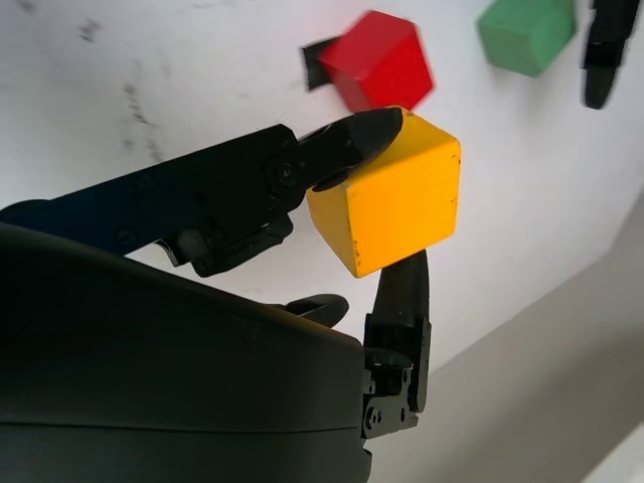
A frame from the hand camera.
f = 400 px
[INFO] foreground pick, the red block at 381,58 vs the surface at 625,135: the red block at 381,58
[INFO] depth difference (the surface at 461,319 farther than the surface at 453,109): 0.28 m
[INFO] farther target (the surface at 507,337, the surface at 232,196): the surface at 507,337
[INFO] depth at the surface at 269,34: 0.23 m
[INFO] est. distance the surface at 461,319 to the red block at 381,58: 0.50 m
